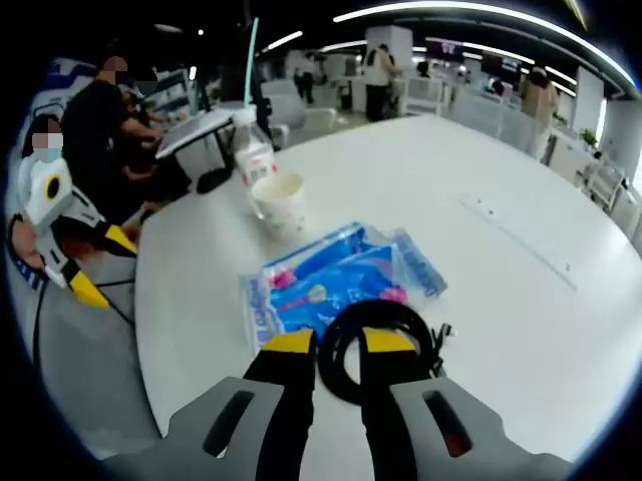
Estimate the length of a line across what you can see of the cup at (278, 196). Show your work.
Physical size ≈ 9.1 cm
Edge pixels: (276, 172), (282, 238)
Size in the image = √((282 - 276)² + (238 - 172)²) = 66 px
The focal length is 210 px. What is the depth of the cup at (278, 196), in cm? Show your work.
Depth = focal length · physical size / size in the image = 210 · 9.1 / 66 = 29.0 cm
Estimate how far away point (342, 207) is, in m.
0.340
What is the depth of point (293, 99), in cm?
149.9
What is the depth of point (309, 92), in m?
3.595
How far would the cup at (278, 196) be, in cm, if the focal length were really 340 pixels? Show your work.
Depth = focal length · physical size / size in the image = 340 · 9.1 / 66 = 46.9 cm
